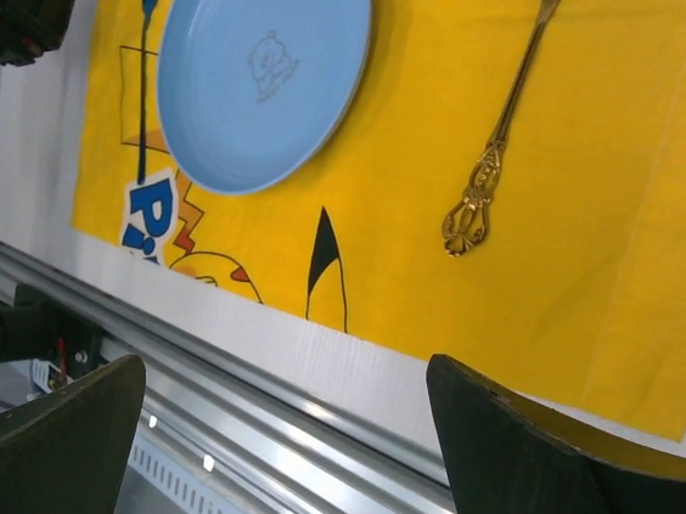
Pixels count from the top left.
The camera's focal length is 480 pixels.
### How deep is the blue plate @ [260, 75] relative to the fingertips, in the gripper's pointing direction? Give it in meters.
0.272 meters.

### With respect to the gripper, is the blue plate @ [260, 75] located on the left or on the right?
Left.

